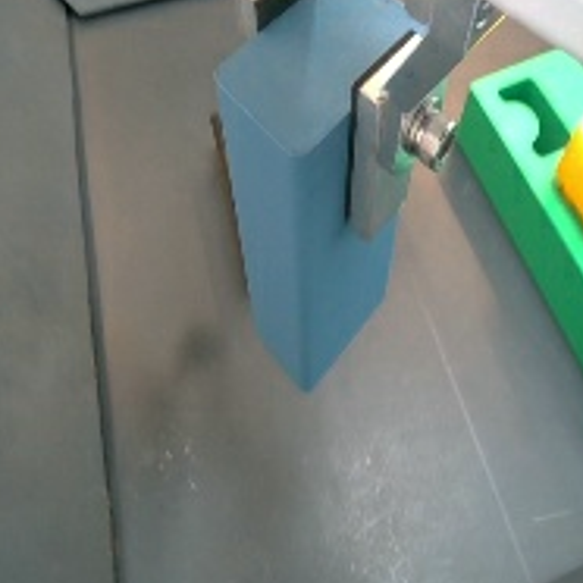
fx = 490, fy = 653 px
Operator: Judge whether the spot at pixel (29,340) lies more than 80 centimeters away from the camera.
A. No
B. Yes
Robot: A
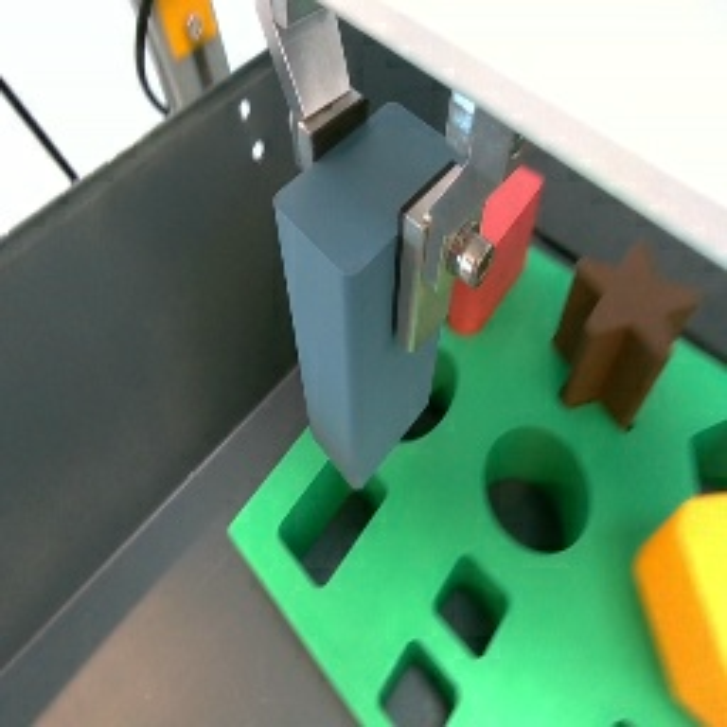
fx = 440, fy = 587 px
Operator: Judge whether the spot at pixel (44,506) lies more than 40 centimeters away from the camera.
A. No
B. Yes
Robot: A
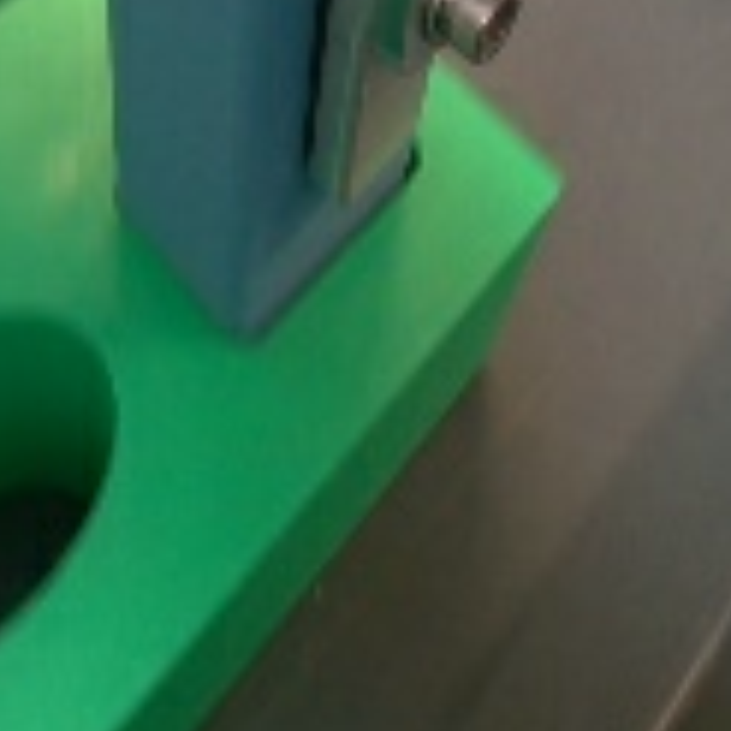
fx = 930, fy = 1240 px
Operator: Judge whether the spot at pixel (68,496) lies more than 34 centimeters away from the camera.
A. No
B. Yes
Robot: A
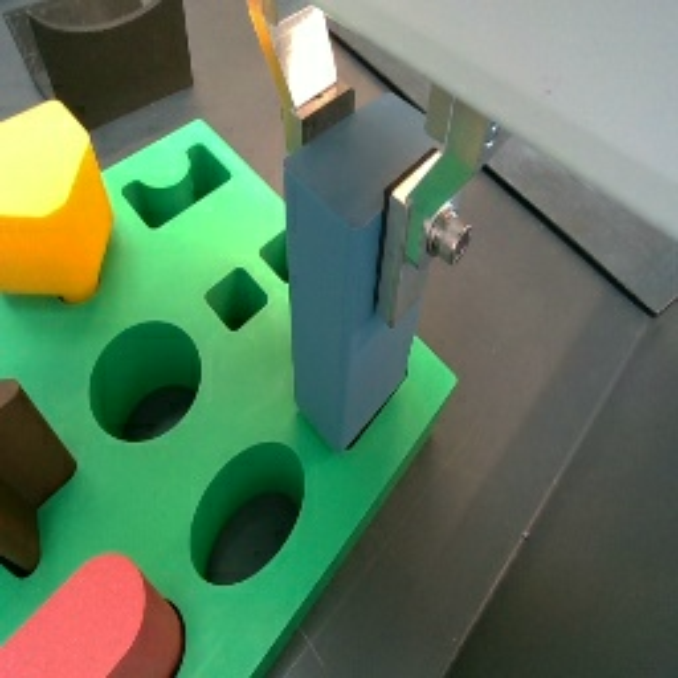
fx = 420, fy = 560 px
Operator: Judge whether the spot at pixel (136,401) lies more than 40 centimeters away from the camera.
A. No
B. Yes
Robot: A
